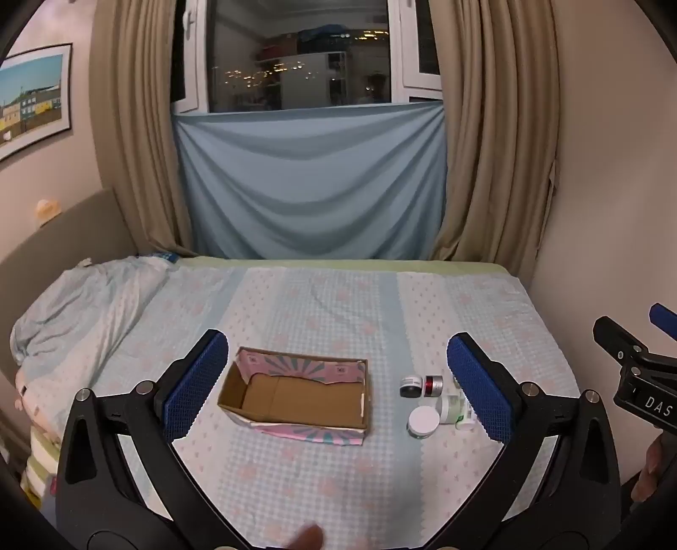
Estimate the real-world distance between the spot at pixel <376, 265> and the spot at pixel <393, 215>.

252 millimeters.

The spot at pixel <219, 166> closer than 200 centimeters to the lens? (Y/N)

Y.

